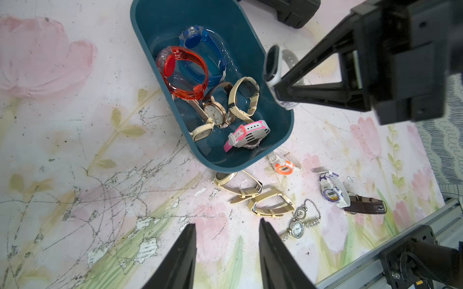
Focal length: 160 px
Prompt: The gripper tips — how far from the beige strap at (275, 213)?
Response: 0.184 meters

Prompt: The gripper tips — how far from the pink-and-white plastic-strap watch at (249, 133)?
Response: 0.160 meters

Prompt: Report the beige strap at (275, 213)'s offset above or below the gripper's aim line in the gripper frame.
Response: 0.121 meters down

